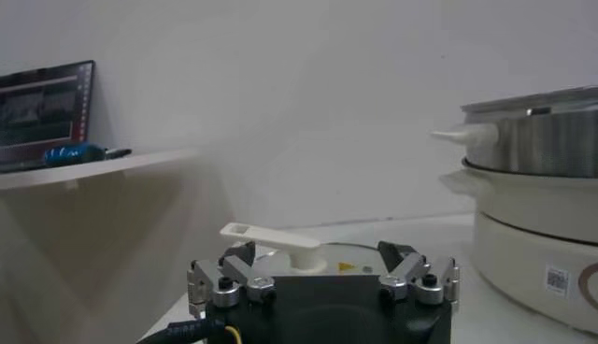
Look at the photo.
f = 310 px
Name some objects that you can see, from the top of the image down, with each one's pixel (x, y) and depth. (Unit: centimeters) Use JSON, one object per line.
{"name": "laptop", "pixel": [42, 109], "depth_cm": 68.4}
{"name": "stainless steel steamer pot", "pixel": [555, 134], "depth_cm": 26.1}
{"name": "white electric cooker", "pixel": [530, 170], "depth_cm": 28.2}

